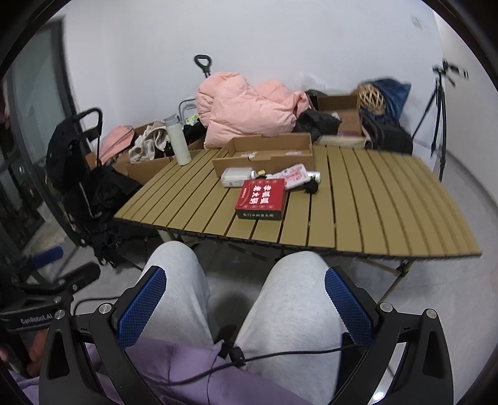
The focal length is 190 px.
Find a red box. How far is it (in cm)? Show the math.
Position in the image: (260, 200)
Edge pixels: (238, 197), (284, 199)
Size in the image = sqrt((284 - 238)**2 + (199 - 197)**2) = 46 px
Real size ~ 10.5 cm
Distance from the camera = focal length * real size / size in the image = 190 * 10.5 / 46 = 43.4 cm
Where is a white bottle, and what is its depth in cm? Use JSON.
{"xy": [173, 127], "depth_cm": 66.8}
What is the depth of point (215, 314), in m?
0.725
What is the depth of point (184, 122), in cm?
106.2
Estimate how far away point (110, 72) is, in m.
1.114
